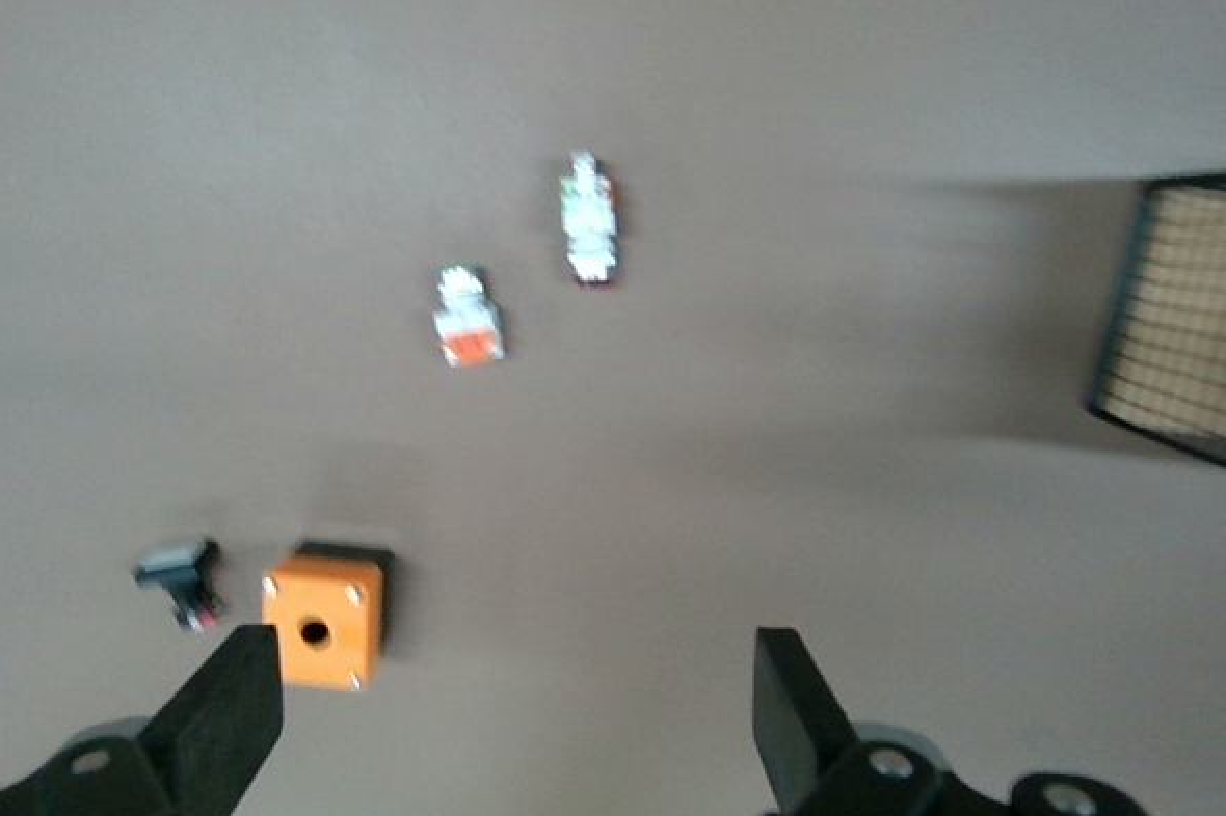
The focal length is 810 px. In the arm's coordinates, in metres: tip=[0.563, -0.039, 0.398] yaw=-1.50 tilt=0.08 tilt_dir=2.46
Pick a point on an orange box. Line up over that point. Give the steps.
Orange box: pixel (323, 596)
Where the gripper would land: (585, 372)
Error right in the picture ≈ -0.175 m
Error up in the picture ≈ -0.142 m
Picture right, in the arm's axes = (cos(yaw), sin(yaw)) = (cos(-1.50), sin(-1.50)) = (0.071, -0.997)
Picture up, in the arm's axes = (-sin(yaw), cos(yaw)) = (0.997, 0.071)
Move = error right * picture right + error up * picture up = -0.175 * (0.071, -0.997) + (-0.142) * (0.997, 0.071) = (-0.154, 0.164) m
Target = tip + move = (0.563, -0.039) + (-0.154, 0.164) = (0.409, 0.125) m
Length of the move = sqrt((-0.154)^2 + 0.164^2) = 0.225 m
Already lined up (within 0.02 m)? 0.225 >= 0.02, so no
